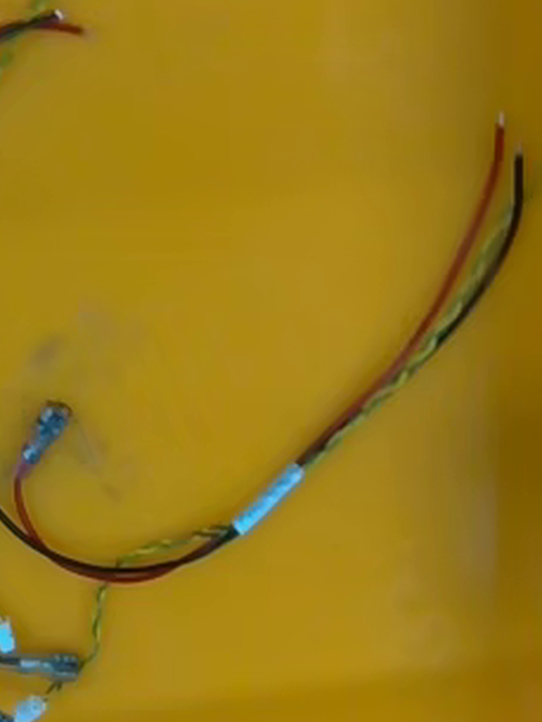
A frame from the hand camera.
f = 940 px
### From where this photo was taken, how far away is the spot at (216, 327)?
23.5 centimetres

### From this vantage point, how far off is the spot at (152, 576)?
25.6 centimetres

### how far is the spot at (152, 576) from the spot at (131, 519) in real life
1.7 centimetres

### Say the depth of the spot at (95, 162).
21.6 centimetres

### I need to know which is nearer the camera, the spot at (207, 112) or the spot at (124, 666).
the spot at (207, 112)

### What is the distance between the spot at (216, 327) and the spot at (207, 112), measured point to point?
5.3 centimetres

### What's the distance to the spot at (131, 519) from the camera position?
25.2 centimetres

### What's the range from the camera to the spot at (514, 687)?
29.1 centimetres

